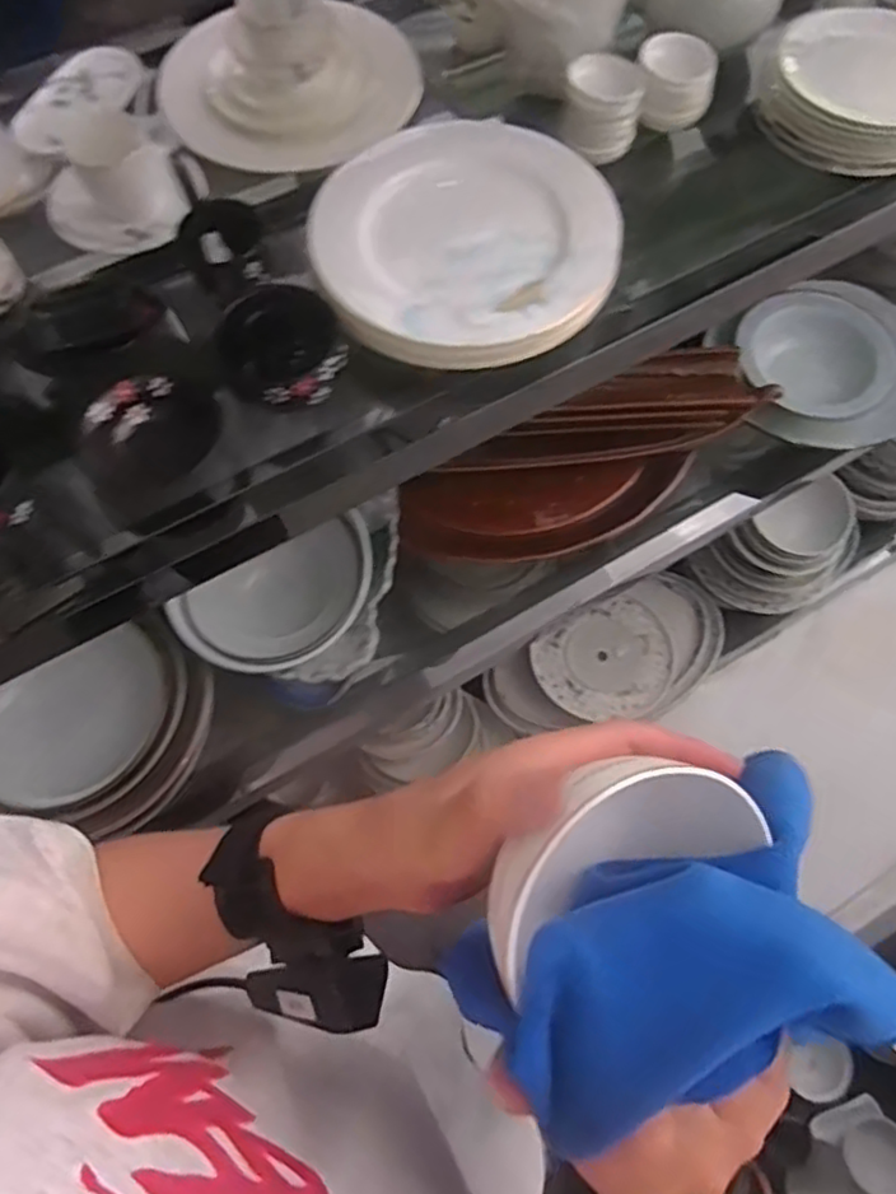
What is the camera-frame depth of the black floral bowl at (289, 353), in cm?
62.9
